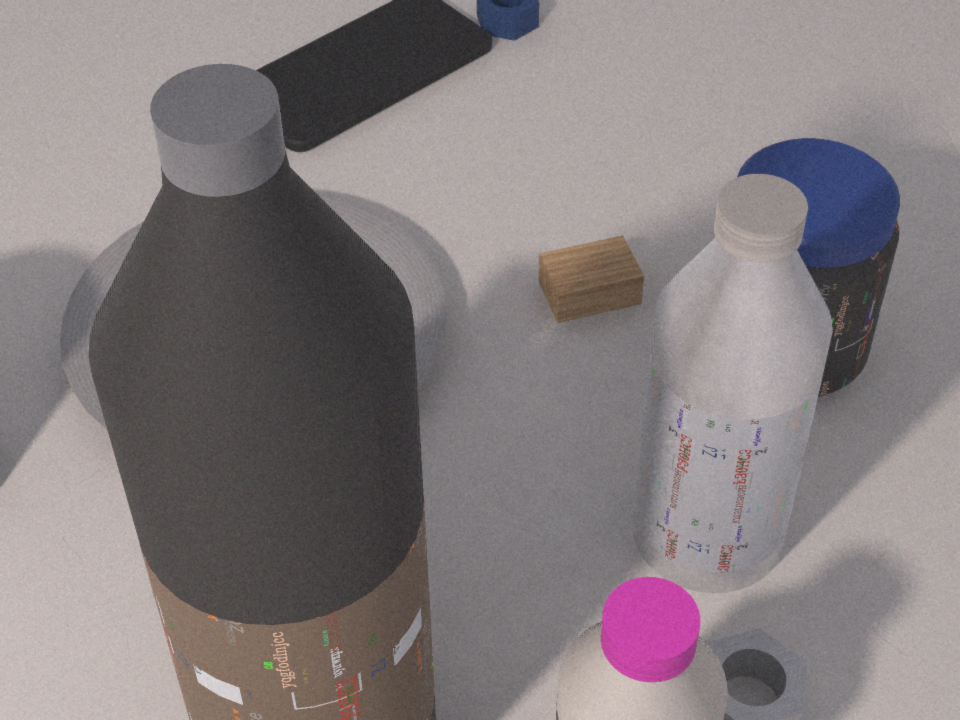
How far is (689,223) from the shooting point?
799 mm

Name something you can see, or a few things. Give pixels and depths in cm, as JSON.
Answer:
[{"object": "nut", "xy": [508, 17], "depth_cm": 88.9}]

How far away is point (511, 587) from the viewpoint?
0.655 metres

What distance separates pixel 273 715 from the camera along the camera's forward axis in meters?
0.501

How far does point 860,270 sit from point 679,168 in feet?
0.604

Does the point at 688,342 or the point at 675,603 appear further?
the point at 688,342

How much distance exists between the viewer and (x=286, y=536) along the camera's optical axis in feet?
1.414

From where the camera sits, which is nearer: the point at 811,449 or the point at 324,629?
the point at 324,629

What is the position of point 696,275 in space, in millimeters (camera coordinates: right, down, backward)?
(76, -30, -558)

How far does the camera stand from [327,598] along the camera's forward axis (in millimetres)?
458

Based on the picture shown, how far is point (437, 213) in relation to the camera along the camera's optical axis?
805 millimetres

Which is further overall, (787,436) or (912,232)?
(912,232)

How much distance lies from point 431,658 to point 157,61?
0.461 meters

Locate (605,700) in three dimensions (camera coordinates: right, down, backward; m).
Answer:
(0.039, 0.106, -0.499)

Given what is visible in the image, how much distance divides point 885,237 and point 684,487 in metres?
0.144

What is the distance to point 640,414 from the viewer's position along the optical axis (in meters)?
0.716

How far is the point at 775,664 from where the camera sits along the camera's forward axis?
2.002ft

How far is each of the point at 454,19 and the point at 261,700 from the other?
50.6 cm
